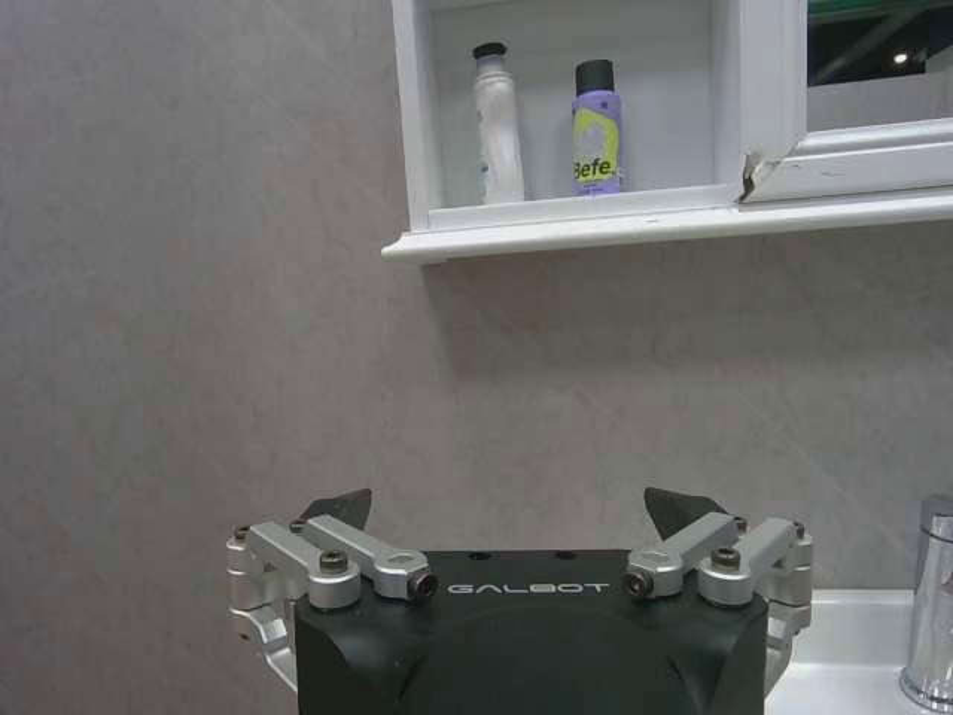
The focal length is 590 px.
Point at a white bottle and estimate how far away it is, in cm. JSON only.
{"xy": [495, 88], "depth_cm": 52.4}
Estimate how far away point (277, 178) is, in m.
0.633
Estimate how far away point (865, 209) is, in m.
0.441
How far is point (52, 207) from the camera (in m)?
0.668
